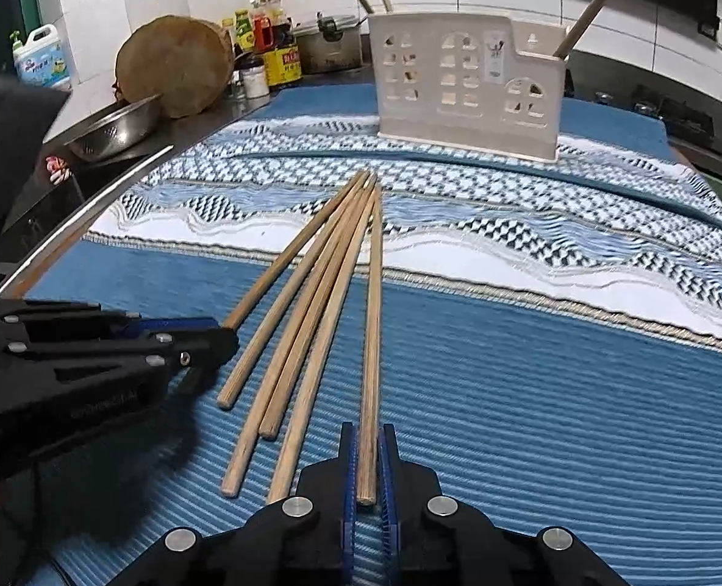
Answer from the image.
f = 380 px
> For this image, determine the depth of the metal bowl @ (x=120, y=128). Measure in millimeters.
Approx. 672 mm
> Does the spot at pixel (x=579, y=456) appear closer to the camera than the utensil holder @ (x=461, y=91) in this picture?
Yep
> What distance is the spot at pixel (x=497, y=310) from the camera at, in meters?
Approx. 0.185 m
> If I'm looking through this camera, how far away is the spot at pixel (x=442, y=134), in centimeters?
Approx. 35.4 cm
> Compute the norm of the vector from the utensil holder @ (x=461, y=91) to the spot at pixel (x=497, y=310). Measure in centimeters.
Approx. 24.1 cm
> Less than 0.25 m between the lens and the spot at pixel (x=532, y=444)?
Yep
